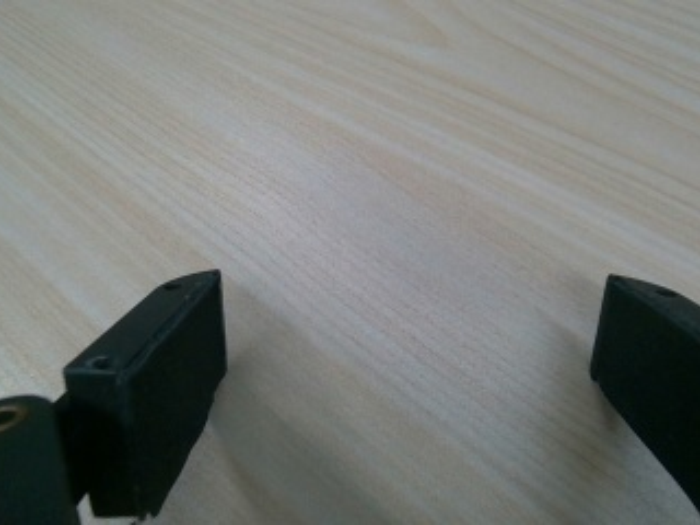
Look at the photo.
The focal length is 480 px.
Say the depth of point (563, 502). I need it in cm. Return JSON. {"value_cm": 9}
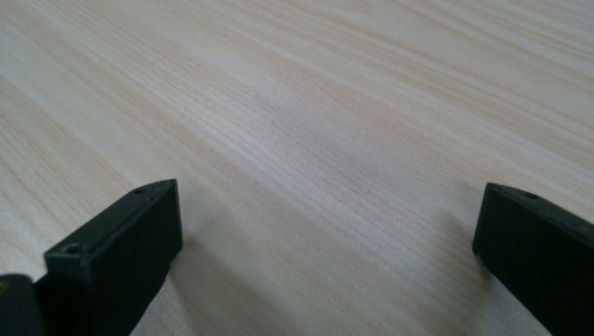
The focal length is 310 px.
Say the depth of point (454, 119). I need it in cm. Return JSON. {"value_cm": 12}
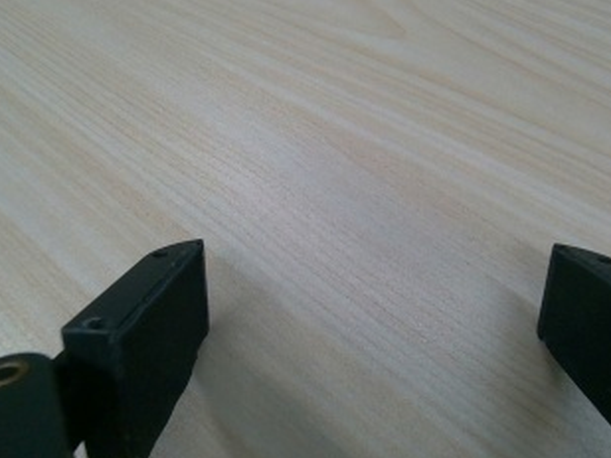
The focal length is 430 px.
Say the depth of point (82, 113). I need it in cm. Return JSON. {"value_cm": 14}
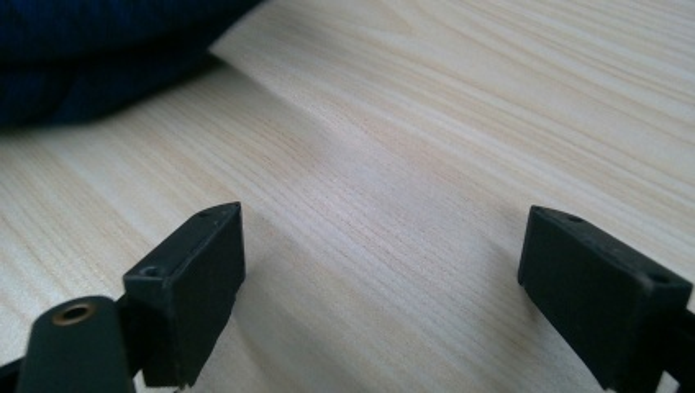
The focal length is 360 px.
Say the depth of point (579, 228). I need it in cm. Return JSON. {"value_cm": 7}
